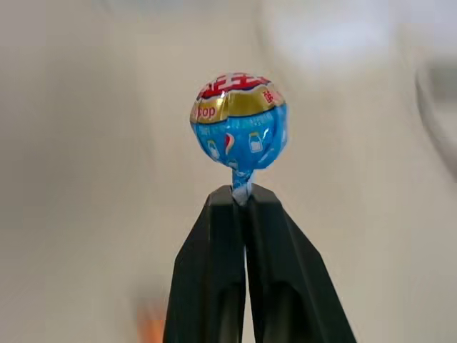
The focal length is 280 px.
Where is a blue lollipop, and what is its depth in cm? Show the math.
Pixel: (238, 121)
Opposite edges: (213, 81), (270, 164)
Size in the image = √((270 − 213)² + (164 − 81)²) = 101 px
Real size ≈ 3.1 cm
Depth = focal length × real size ÷ size in the image = 280 × 3.1 ÷ 101 = 8.6 cm
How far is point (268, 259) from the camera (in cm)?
6.3
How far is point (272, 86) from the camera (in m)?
0.089
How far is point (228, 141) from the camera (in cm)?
8.0
